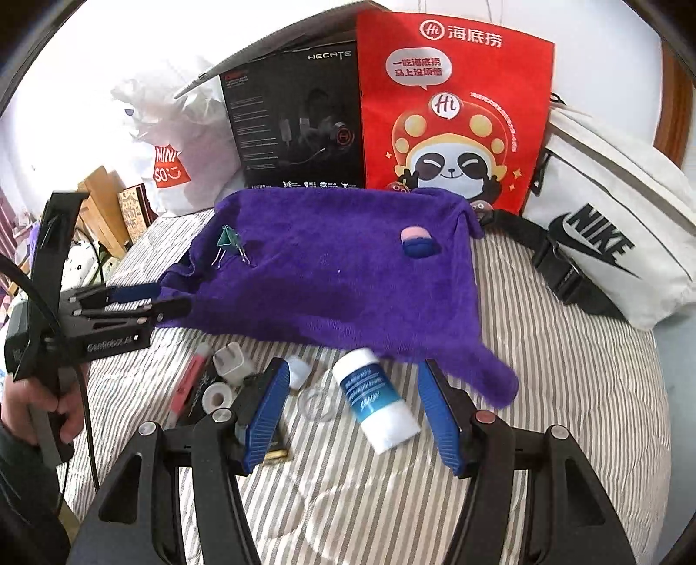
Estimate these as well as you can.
1. To get the blue-and-white Vaseline tube sliding toward the tape roll, which side of it do I hit, left or right, camera view?
Right
2. Would sliding the blue-and-white Vaseline tube a little leftward in the image bring it nearer to the tape roll?
Yes
